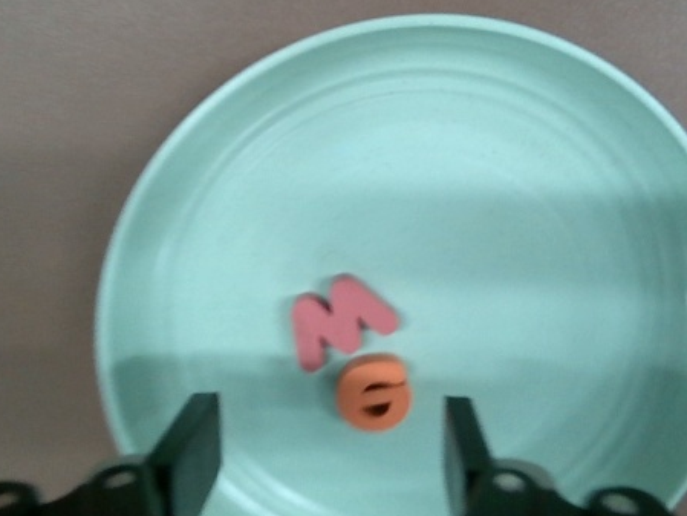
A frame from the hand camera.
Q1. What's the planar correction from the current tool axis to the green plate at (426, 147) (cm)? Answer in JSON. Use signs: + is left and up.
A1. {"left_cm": -2.8, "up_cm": 7.6}

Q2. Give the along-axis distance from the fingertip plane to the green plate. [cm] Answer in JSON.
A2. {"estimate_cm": 3.4}

